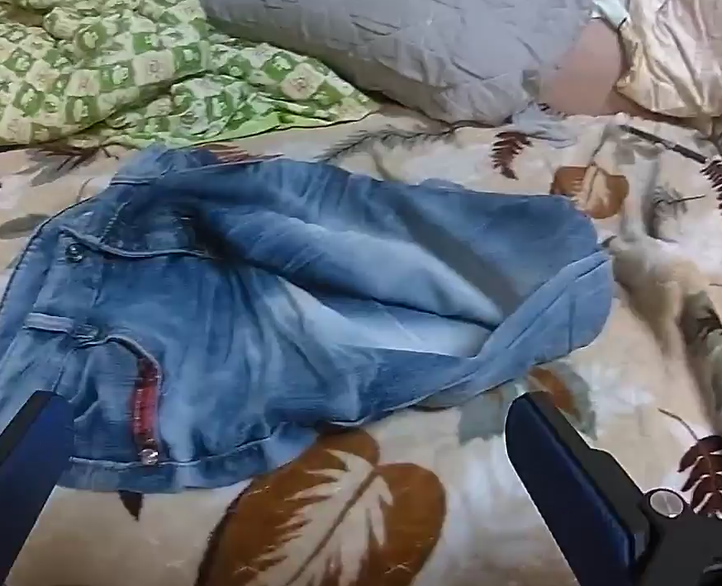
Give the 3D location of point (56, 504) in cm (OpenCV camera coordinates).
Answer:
(-16.5, 12.5, 23.0)

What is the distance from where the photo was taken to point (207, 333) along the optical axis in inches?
13.14

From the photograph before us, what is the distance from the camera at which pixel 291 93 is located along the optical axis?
0.63 metres

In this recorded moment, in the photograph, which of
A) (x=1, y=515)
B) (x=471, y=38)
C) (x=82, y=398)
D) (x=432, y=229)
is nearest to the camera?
(x=1, y=515)

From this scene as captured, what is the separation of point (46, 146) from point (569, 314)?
60.5 cm

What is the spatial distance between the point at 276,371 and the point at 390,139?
1.312ft

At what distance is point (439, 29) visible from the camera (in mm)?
585

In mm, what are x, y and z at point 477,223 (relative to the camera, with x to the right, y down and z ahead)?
(88, -51, 375)

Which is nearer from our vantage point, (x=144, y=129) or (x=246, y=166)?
(x=246, y=166)

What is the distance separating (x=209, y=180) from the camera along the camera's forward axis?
1.299ft

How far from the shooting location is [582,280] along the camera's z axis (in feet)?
1.04

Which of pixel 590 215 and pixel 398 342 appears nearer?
pixel 398 342

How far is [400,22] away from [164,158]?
35.4 cm

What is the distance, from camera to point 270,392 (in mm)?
268

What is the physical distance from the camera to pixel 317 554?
0.24 metres

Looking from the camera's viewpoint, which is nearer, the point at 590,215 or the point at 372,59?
the point at 590,215

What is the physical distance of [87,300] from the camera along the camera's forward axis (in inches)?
12.70

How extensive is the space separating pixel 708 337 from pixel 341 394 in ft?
0.95

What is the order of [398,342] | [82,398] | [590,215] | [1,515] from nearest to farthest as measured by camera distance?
1. [1,515]
2. [82,398]
3. [398,342]
4. [590,215]

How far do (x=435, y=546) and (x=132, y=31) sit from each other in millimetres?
627

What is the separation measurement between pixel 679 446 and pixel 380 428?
0.700ft

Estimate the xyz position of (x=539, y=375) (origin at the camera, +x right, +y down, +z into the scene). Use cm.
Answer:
(12.6, 5.9, 33.9)

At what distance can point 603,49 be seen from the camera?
2.365 ft
